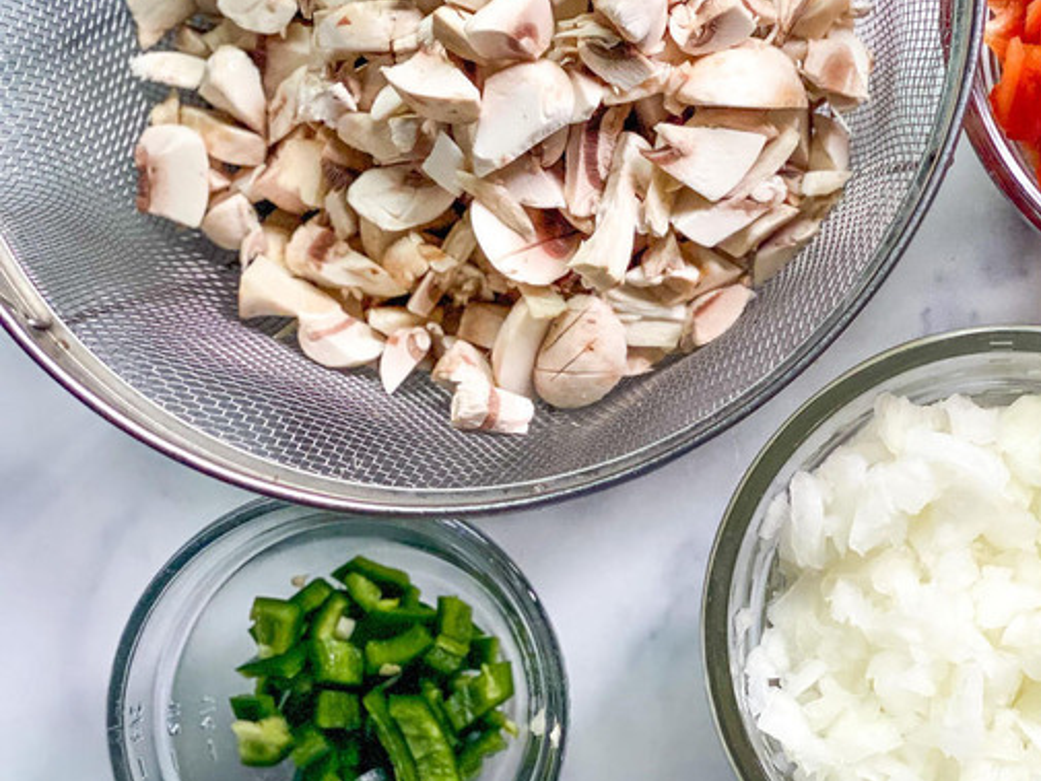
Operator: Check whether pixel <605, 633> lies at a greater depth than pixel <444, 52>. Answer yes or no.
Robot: yes
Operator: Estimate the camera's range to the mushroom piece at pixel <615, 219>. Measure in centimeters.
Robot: 47.7 cm
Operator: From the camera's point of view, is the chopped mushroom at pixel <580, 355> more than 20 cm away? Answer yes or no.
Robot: yes
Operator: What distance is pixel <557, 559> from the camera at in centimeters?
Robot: 55.9 cm
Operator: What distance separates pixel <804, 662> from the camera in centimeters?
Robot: 48.9 cm
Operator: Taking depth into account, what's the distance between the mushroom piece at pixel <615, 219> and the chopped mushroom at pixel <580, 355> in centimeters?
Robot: 3.5 cm
